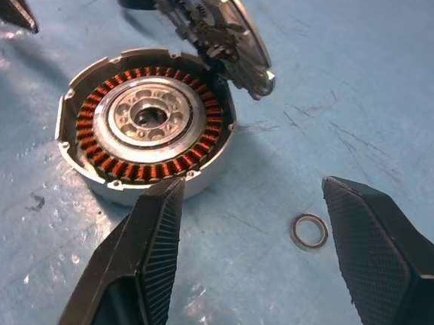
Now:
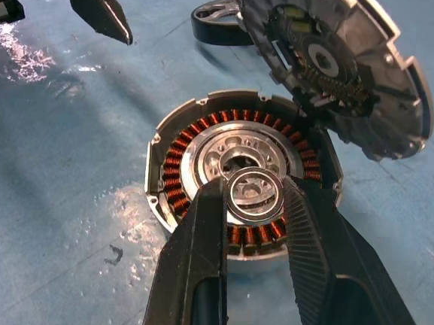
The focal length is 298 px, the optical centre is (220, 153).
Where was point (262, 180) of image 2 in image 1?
[167, 125]
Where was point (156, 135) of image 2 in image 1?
[70, 91]
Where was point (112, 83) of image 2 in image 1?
[35, 49]
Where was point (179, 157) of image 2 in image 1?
[92, 110]
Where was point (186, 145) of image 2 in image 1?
[99, 99]
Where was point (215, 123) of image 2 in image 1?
[128, 79]
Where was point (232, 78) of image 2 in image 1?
[154, 41]
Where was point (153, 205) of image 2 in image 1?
[65, 149]
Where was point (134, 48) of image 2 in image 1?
[57, 15]
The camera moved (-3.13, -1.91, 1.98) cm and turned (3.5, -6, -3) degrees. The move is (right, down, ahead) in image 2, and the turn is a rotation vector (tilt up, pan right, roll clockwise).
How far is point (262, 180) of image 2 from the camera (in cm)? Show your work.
Same point in image 1: (167, 125)
Lens distortion: small
Corrected for the turn = (167, 125) rotated by (-3.5, 6, 3) degrees = (200, 142)
Shift in x = 200 - 262 = -62 px
Pixels from centre = 200 - 220 = -20 px
Depth = (focal length * move right - pixels from centre * move ahead) / shift = (298 * (-3.13) - (-20) * 1.98) / (-62) = (-932.74 - (-39.6)) / (-62) = -893.14 / (-62) = 14.4 cm
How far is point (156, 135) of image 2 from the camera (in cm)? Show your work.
Same point in image 1: (70, 91)
Lens distortion: small
Corrected for the turn = (70, 91) rotated by (-3.5, 6, 3) degrees = (111, 106)
Shift in x = 111 - 156 = -45 px
Pixels from centre = 111 - 220 = -109 px
Depth = (focal length * move right - pixels from centre * move ahead) / shift = (298 * (-3.13) - (-109) * 1.98) / (-45) = (-932.74 - (-215.82)) / (-45) = -716.92 / (-45) = 15.9 cm
